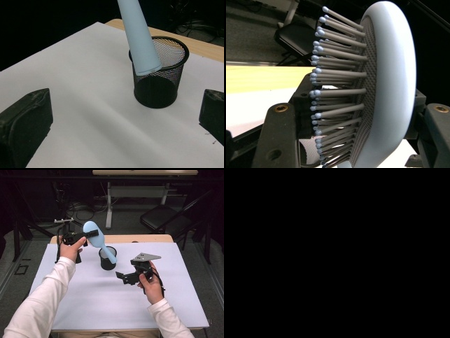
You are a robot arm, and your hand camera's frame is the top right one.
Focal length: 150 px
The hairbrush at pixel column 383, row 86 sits 64mm from the camera.
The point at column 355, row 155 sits 84mm from the camera.
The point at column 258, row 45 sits 1380mm from the camera.
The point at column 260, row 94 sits 352mm from the camera.
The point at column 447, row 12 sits 924mm from the camera.
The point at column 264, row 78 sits 414mm from the camera.
